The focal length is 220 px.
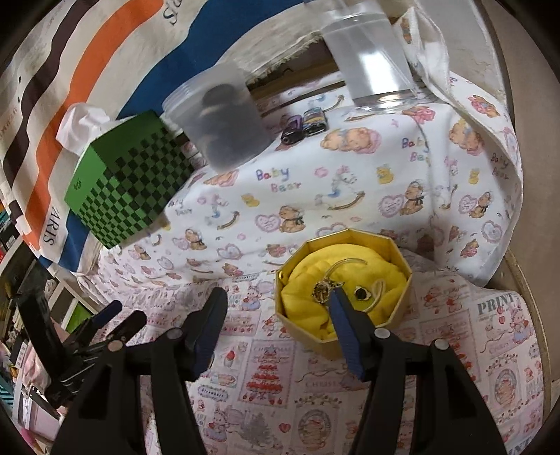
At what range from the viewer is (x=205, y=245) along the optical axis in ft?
0.88

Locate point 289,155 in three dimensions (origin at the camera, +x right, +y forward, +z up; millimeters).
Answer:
(10, 173, 68)

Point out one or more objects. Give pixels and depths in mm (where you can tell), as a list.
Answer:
- dark-stone ring [361,293]
- gold trinket [324,291]: 188 mm
- thin bangle [345,263]
- gold octagonal jewelry box [396,317]: 132 mm

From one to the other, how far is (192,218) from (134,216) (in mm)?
79

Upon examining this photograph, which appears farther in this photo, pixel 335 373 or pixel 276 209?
pixel 276 209

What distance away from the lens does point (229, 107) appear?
17.2 cm

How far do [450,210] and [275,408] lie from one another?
0.24 meters

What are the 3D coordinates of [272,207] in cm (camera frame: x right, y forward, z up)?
(-0.6, 21.4, 2.8)

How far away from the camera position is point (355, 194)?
17.8cm

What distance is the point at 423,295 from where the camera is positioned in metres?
0.17

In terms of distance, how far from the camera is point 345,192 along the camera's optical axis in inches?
7.01

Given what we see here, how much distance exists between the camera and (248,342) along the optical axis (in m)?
0.21

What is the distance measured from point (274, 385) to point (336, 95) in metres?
0.32

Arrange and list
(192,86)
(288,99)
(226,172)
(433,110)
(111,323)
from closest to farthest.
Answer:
(433,110), (192,86), (226,172), (288,99), (111,323)

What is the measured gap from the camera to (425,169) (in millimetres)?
151

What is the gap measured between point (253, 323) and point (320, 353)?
0.10m

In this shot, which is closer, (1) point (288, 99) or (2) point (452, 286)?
(2) point (452, 286)

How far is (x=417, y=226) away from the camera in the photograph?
0.20 meters
